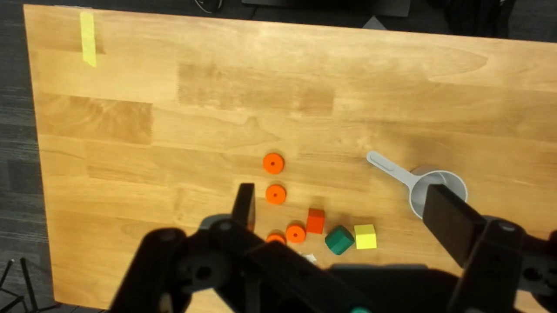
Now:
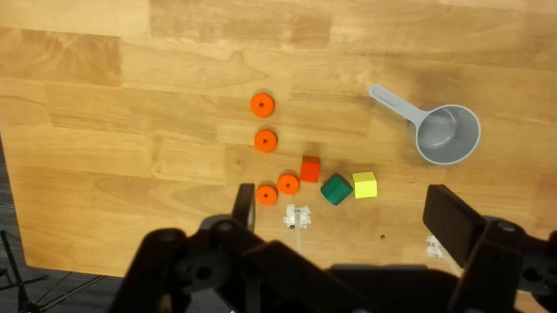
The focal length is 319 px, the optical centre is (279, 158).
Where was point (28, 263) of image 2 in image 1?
[56, 299]
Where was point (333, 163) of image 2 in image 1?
[336, 215]
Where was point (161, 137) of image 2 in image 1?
[183, 189]
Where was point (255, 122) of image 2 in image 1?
[266, 177]
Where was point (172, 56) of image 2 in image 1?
[196, 120]
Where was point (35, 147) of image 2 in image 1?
[72, 195]
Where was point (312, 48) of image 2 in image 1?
[318, 116]
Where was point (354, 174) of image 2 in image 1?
[355, 226]
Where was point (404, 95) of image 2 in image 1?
[399, 158]
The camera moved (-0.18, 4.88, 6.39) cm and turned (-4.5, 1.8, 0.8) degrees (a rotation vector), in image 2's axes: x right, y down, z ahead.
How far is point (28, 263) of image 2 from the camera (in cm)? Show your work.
Match in image 1: (56, 299)
Lens distortion: small
With the camera's turn undone = (56, 299) rotated by (4.5, -1.8, -0.8) degrees = (50, 276)
Disparity in x = 50 - 28 = 22 px
Pixels from centre = 50 - 279 = -229 px
Depth = (focal length * move right - pixels from centre * move ahead) / disparity = (319 * (-0.18) - (-229) * 6.39) / 22 = (-57.42 - (-1463.31)) / 22 = 1405.89 / 22 = 63.9 cm
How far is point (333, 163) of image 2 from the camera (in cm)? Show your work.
Match in image 1: (336, 215)
Lens distortion: small
With the camera's turn undone = (336, 215) rotated by (4.5, -1.8, -0.8) degrees = (326, 189)
Disparity in y = 189 - 163 = 26 px
Pixels from centre = 189 - 158 = 31 px
Depth = (focal length * move down - pixels from centre * move ahead) / disparity = (319 * 4.88 - 31 * 6.39) / 26 = (1556.72 - 198.09) / 26 = 1358.63 / 26 = 52.3 cm
